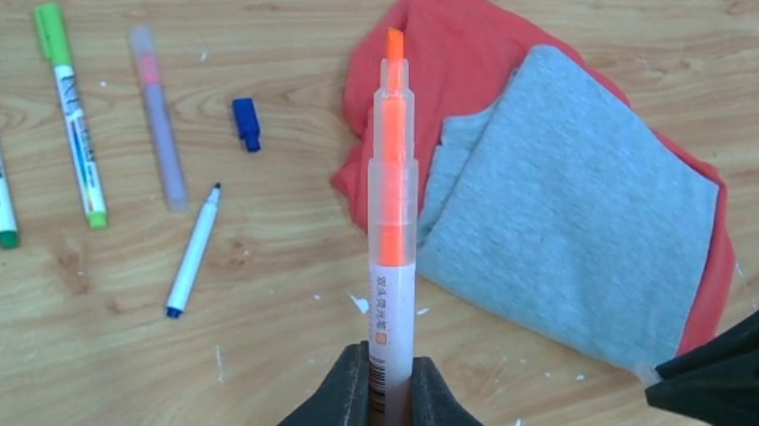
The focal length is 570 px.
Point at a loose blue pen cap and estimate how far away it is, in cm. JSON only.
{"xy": [249, 125], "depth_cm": 35.8}
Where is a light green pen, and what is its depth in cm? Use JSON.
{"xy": [71, 111], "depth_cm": 32.7}
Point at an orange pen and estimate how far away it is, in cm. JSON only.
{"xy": [393, 215], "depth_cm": 11.2}
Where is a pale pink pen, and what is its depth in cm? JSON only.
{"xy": [158, 117], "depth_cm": 34.2}
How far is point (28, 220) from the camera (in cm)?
31.6
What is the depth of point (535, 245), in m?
0.38
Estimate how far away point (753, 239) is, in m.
0.49
